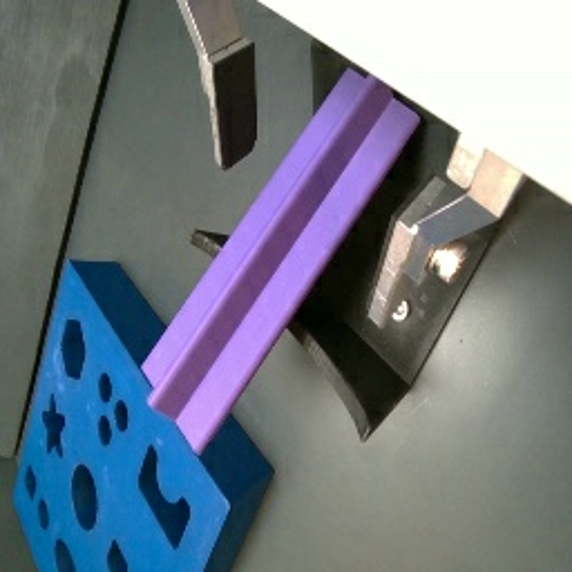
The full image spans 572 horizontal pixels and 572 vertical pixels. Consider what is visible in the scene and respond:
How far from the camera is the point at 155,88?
32.5 centimetres

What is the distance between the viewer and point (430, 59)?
0.225 feet

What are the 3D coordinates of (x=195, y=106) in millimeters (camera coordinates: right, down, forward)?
(-71, -116, 296)

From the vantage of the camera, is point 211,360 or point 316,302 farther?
point 316,302

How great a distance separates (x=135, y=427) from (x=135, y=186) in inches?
6.93

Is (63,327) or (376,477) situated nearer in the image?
(376,477)

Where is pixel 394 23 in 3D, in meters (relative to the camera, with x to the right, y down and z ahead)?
(0.024, -0.041, 0.071)

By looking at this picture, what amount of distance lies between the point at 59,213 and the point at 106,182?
7.4 centimetres

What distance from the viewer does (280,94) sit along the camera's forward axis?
0.250m

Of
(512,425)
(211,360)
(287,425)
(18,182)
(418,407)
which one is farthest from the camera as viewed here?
(18,182)

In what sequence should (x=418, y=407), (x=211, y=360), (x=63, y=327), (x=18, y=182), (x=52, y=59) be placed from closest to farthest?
(x=211, y=360) < (x=418, y=407) < (x=63, y=327) < (x=52, y=59) < (x=18, y=182)

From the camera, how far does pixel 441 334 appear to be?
193 mm

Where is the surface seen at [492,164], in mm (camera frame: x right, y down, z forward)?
(53, -23, 85)

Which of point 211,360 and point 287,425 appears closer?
point 211,360

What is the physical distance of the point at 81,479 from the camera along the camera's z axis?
320mm

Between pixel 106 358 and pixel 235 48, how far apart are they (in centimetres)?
22.8

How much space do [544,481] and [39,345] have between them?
52.7 cm

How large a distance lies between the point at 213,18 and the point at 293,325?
4.24 inches

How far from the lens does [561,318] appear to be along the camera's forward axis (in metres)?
0.165

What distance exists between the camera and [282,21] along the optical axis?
0.817 feet

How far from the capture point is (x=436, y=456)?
195 mm

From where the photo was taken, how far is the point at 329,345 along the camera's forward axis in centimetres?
17.8

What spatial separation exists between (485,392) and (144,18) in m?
0.368
